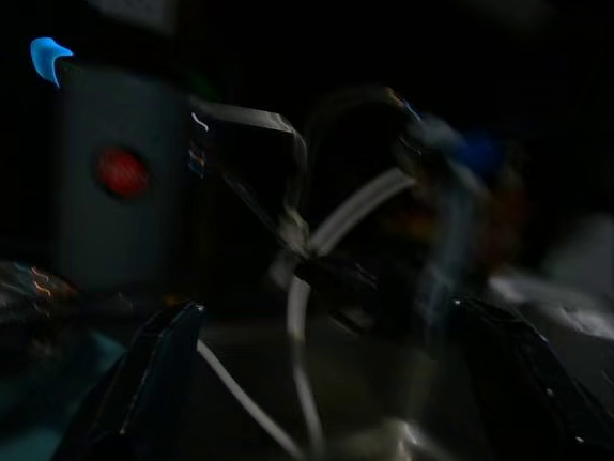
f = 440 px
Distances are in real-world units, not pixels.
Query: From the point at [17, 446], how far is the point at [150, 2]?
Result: roughly 18.3 inches
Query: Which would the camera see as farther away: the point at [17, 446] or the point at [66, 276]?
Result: the point at [66, 276]
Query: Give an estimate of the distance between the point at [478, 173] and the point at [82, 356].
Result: roughly 12.8 inches
